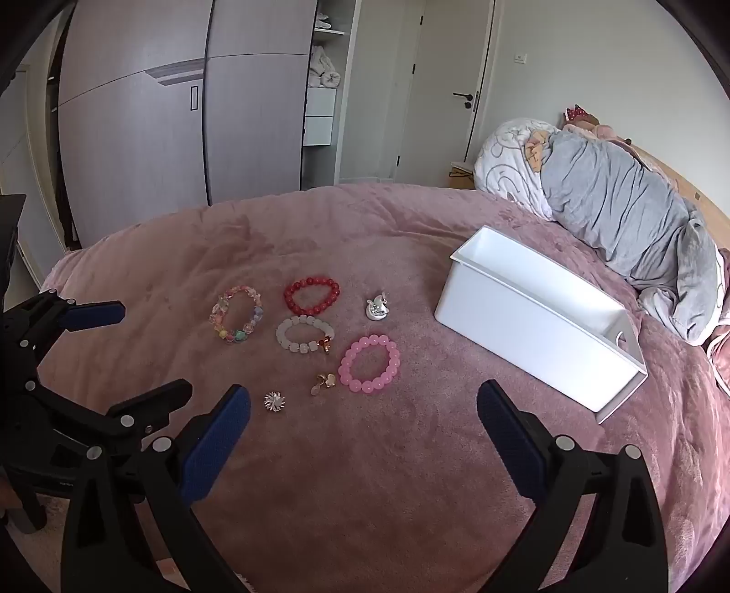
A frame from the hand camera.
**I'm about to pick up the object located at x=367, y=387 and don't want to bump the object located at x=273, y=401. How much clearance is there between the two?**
~63mm

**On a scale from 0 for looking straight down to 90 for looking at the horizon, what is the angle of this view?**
~49°

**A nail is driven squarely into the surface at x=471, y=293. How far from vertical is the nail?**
~87°

